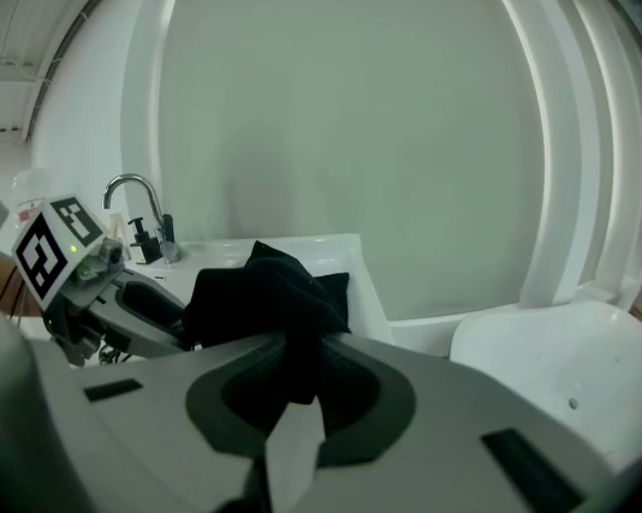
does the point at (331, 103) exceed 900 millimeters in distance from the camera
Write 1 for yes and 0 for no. 0
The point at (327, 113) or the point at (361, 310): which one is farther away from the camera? the point at (327, 113)
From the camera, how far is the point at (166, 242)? 368 millimeters
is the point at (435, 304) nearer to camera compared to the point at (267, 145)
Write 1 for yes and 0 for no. 0
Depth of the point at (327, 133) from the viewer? 465 millimeters
